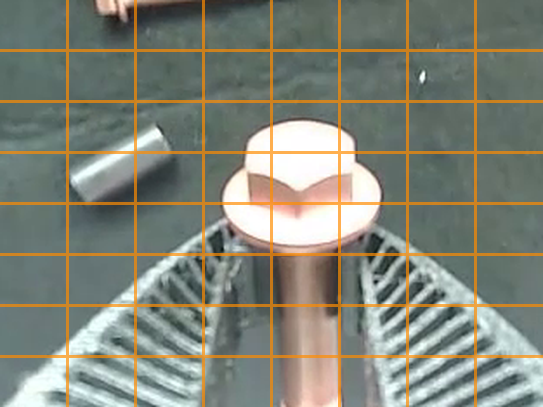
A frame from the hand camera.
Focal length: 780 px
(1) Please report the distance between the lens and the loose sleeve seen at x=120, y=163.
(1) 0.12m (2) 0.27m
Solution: (2)
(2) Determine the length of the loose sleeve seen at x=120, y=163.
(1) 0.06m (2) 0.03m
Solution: (2)
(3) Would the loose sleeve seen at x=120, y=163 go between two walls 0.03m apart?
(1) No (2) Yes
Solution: (2)
